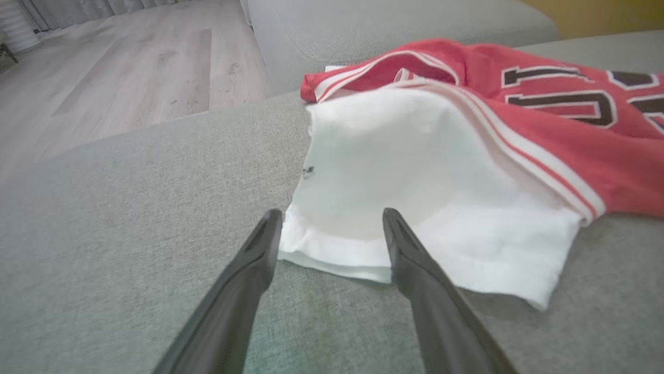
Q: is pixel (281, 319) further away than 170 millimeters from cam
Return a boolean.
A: False
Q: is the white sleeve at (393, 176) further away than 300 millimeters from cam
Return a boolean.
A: False
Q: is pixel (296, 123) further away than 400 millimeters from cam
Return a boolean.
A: False
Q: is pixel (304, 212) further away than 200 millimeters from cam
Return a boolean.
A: False
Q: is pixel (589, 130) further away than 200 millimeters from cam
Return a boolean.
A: False
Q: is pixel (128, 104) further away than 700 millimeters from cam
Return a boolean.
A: True
